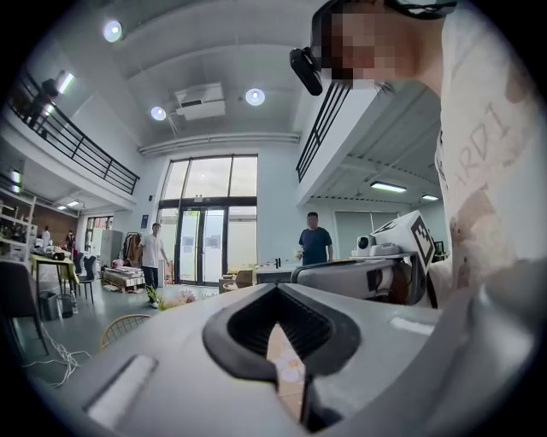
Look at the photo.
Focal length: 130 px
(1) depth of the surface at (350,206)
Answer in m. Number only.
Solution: 3.792
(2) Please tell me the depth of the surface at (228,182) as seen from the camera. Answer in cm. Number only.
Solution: 390.6
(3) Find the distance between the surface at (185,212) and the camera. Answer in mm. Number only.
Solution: 3614
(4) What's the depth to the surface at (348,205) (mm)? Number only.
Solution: 3791
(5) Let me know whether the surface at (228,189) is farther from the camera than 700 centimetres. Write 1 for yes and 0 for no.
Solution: 0
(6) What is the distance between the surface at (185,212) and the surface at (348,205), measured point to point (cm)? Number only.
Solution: 520.2
